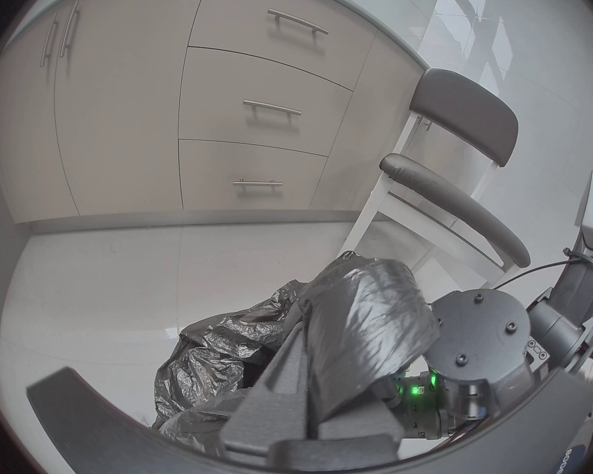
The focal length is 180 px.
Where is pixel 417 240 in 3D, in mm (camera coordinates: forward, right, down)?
(1009, 784, 26)

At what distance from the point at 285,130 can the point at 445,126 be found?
1.679 feet

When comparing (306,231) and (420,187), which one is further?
(306,231)

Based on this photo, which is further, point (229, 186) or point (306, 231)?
point (306, 231)

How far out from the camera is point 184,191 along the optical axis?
1.533 feet

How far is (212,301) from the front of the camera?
0.45 m

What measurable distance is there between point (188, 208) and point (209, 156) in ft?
0.60

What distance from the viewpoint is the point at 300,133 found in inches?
18.54

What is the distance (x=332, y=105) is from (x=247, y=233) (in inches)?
20.50

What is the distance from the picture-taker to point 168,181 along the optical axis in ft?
1.40

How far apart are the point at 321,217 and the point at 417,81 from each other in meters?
0.69

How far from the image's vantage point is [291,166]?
1.778 ft

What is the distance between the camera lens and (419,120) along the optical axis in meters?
0.53

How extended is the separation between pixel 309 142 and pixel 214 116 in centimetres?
27.9

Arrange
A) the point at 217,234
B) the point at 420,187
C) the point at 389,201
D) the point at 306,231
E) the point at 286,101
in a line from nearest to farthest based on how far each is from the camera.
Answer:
1. the point at 420,187
2. the point at 389,201
3. the point at 286,101
4. the point at 217,234
5. the point at 306,231

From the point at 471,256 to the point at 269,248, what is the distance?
58.8 centimetres

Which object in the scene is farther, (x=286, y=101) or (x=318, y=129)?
(x=318, y=129)

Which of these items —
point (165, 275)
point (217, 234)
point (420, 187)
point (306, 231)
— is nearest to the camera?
point (420, 187)

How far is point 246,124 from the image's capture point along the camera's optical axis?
15.91 inches

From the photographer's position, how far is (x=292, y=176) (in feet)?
1.88

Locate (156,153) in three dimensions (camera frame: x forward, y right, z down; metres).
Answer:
(0.362, -0.361, -0.210)

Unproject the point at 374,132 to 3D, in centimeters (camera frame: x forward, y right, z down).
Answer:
(54.1, 27.4, -37.5)

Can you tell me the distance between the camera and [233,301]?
464mm
